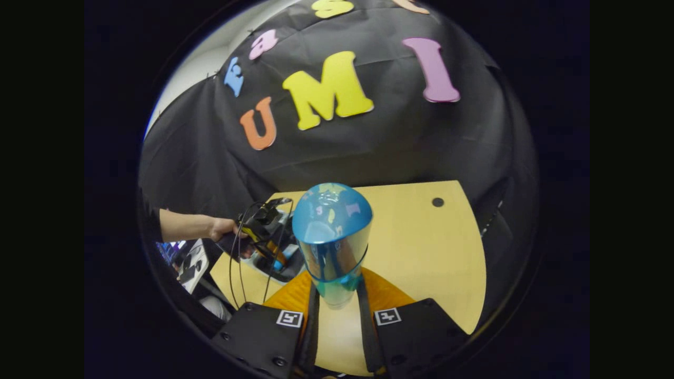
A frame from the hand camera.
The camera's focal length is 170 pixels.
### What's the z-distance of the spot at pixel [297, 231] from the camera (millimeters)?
72 mm

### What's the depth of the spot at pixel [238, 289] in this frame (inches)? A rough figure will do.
16 in

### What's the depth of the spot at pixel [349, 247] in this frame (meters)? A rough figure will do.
0.07 m

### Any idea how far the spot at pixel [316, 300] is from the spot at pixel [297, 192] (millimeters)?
848 mm

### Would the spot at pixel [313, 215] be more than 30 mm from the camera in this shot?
yes

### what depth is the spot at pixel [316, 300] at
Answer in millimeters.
91 mm

